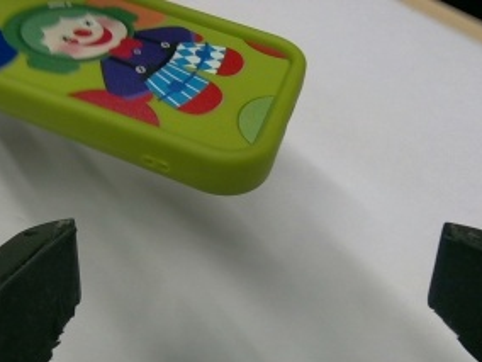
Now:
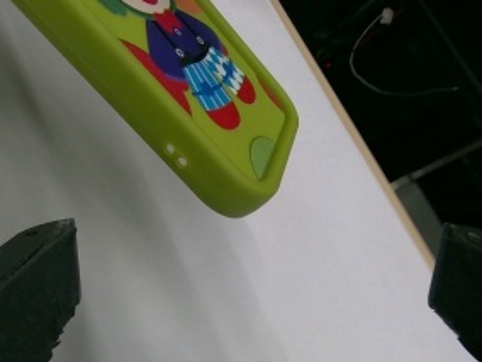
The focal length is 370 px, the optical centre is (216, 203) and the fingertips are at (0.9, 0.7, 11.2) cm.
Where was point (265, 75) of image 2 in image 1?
[255, 35]
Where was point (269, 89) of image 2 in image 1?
[263, 45]
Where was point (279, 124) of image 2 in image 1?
[280, 75]
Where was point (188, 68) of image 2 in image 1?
[152, 78]
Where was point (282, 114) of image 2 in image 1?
[285, 62]
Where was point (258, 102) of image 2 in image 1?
[248, 66]
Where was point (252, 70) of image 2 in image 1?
[237, 38]
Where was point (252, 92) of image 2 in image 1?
[238, 60]
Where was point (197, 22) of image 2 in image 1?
[161, 30]
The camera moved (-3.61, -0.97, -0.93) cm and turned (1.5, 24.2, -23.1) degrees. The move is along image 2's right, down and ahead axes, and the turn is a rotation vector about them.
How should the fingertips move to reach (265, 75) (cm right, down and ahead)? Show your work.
Same point in image 1: (255, 35)
Lens distortion: small
Corrected for the turn = (255, 35) rotated by (-1.5, -24.2, 23.1) degrees = (162, 42)
Shift in x = 162 - 265 = -103 px
Pixels from centre = 162 - 216 = -54 px
Depth = (focal length · move right - pixels from centre · move ahead) / shift = (370 · (-3.61) - (-54) · (-0.93)) / (-103) = (-1335.7 - 50.22) / (-103) = -1385.92 / (-103) = 13.5 cm
Right of the camera = (x - centre x) · depth / focal length = (265 - 216) · 13.5 / 370 = 1.8 cm
Down from the camera = (y - centre y) · depth / focal length = (75 - 203) · 13.5 / 370 = -4.7 cm
Offset = (right, down, depth) - fingertips = (1.8, -4.7, 13.5) - (0.9, 0.7, 11.2) = (0.9, -5.4, 2.3) cm
Is that point where the fingertips would close? no
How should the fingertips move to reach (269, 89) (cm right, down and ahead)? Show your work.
Same point in image 1: (263, 45)
Lens distortion: small
Corrected for the turn = (263, 45) rotated by (-1.5, -24.2, 23.1) degrees = (166, 56)
Shift in x = 166 - 269 = -103 px
Pixels from centre = 166 - 216 = -50 px
Depth = (focal length · move right - pixels from centre · move ahead) / shift = (370 · (-3.61) - (-50) · (-0.93)) / (-103) = (-1335.7 - 46.5) / (-103) = -1382.2 / (-103) = 13.4 cm
Right of the camera = (x - centre x) · depth / focal length = (269 - 216) · 13.4 / 370 = 1.9 cm
Down from the camera = (y - centre y) · depth / focal length = (89 - 203) · 13.4 / 370 = -4.1 cm
Offset = (right, down, depth) - fingertips = (1.9, -4.1, 13.4) - (0.9, 0.7, 11.2) = (1.0, -4.8, 2.2) cm
Is that point where the fingertips would close? no
